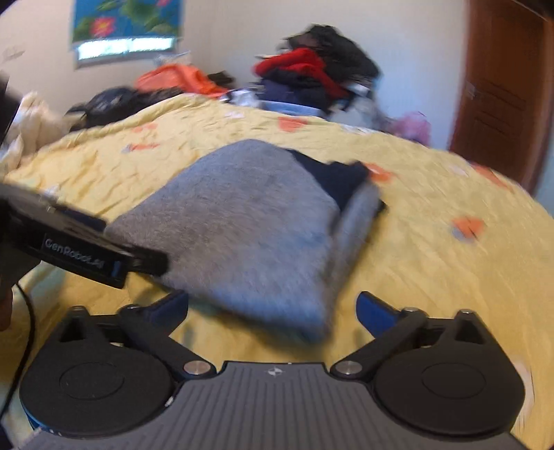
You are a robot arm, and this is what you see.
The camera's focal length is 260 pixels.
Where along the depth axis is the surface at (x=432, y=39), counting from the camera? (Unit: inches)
It's 55.4 inches away.
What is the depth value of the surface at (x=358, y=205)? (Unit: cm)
That's 22.1 centimeters.
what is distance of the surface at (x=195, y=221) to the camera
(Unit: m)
About 0.208 meters from the camera.
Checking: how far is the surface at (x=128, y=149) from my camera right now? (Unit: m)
0.437 meters.
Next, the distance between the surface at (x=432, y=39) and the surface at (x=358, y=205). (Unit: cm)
Looks like 236.6 centimeters.
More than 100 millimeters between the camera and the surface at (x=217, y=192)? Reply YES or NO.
YES
